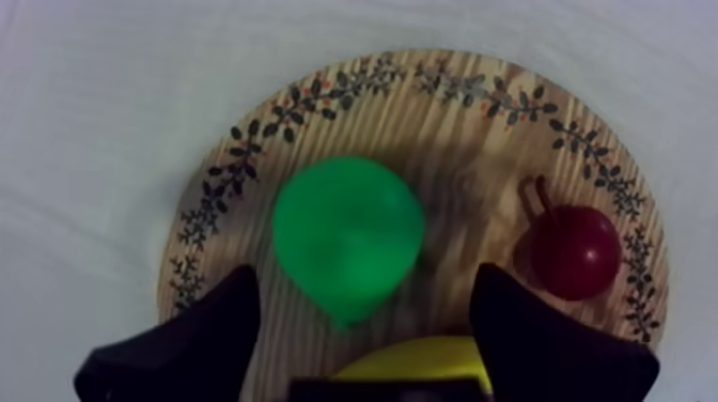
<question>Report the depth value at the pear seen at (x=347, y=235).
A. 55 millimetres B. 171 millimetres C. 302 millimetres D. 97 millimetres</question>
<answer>B.</answer>
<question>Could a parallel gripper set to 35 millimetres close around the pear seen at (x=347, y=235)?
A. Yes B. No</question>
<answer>B.</answer>
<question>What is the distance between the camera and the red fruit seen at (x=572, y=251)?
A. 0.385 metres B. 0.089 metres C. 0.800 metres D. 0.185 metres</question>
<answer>D.</answer>
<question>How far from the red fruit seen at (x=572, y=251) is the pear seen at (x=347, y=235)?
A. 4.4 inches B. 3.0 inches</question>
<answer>A.</answer>
